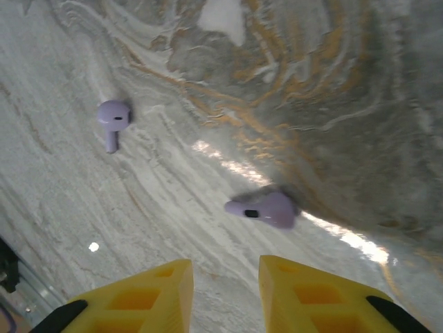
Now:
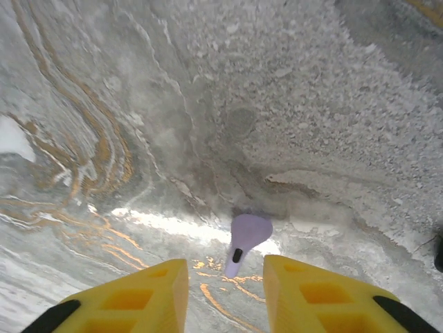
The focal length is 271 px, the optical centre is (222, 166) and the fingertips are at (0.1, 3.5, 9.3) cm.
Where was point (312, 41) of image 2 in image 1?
out of view
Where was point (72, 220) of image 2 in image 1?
[254, 124]
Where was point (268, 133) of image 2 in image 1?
out of view
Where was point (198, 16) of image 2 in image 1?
out of view
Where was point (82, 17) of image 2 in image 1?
out of view
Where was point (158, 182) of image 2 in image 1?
[388, 102]
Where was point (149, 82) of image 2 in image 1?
out of view
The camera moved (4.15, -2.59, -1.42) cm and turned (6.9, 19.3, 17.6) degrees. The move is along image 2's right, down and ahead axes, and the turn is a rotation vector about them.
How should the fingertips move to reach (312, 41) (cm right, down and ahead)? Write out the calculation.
Match in image 1: out of view, so can't triangulate
Estimated depth ≈ 9.2 cm
Right of the camera = (x - centre x) × depth / focal length = (312 - 222) × 9.2 / 271 = 3.1 cm
Down from the camera = (y - centre y) × depth / focal length = (41 - 166) × 9.2 / 271 = -4.2 cm
Offset = (right, down, depth) - fingertips = (3.1, -4.2, 9.2) - (0.1, 3.5, 9.3) = (3.0, -7.7, -0.1) cm
Between the fingers? no
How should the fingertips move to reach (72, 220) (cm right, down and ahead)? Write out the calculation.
Match in image 1: (254, 124)
Lens distortion: small
With the camera's turn undone = (254, 124) rotated by (-6.9, -19.3, -17.6) degrees = (154, 163)
Shift in x = 154 - 72 = 82 px
Pixels from centre = 154 - 222 = -68 px
Depth = (focal length × move right - pixels from centre × move ahead) / shift = (271 × 4.15 - (-68) × (-1.42)) / 82 = (1124.65 - 96.56) / 82 = 1028.09 / 82 = 12.5 cm
Right of the camera = (x - centre x) × depth / focal length = (72 - 222) × 12.5 / 271 = -6.9 cm
Down from the camera = (y - centre y) × depth / focal length = (220 - 166) × 12.5 / 271 = 2.5 cm
Offset = (right, down, depth) - fingertips = (-6.9, 2.5, 12.5) - (0.1, 3.5, 9.3) = (-7.0, -1.0, 3.2) cm
Between the fingers? no
